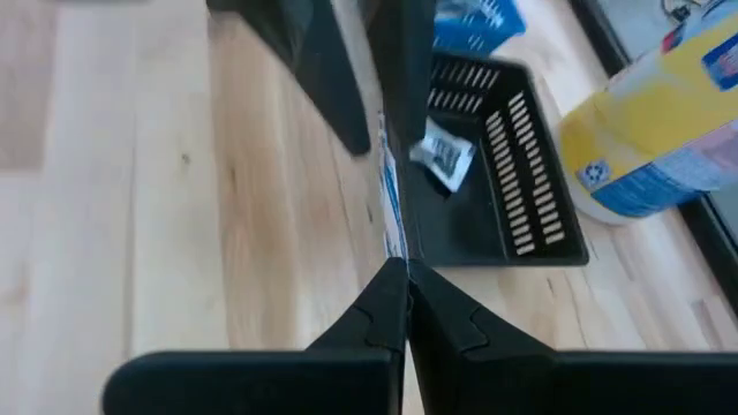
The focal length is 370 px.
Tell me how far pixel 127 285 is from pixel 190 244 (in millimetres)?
36

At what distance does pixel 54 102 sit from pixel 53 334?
0.133 metres

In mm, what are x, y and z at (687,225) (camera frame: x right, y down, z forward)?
(295, 15, 344)

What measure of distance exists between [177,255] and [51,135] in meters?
0.099

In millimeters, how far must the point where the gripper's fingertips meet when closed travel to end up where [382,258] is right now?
130

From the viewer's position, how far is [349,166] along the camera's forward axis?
0.849ft

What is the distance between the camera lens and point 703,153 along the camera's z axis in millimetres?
225

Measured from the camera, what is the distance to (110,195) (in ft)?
0.671

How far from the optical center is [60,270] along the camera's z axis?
0.184 m

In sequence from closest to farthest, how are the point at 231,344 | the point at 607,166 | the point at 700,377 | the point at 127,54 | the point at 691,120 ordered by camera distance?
the point at 700,377 → the point at 231,344 → the point at 691,120 → the point at 127,54 → the point at 607,166

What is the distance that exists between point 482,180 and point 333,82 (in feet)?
0.683

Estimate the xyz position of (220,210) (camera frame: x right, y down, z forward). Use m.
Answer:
(-0.087, 0.001, 0.220)

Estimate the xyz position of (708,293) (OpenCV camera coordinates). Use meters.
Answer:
(0.289, 0.072, 0.316)

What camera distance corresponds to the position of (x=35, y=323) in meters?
0.173

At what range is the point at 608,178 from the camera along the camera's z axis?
27.3 centimetres

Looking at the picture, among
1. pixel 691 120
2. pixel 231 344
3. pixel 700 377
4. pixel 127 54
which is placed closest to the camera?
pixel 700 377

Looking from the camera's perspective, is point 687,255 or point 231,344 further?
point 687,255

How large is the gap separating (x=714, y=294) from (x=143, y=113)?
18.21 inches

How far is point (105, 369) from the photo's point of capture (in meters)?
0.174

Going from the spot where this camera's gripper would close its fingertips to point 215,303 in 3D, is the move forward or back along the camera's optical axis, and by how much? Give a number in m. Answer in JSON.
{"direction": "forward", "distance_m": 0.090}

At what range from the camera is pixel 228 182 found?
0.748 feet

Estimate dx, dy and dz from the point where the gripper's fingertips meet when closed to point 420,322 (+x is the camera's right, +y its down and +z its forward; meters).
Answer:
(0.001, 0.007, -0.026)

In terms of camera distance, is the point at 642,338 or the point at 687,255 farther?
the point at 687,255

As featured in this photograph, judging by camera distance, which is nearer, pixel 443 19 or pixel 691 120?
pixel 691 120

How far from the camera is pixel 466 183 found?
282mm

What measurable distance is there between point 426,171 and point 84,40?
0.787ft

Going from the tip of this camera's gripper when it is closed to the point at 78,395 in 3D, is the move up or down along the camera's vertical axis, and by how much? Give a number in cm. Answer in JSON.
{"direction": "down", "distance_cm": 6.6}
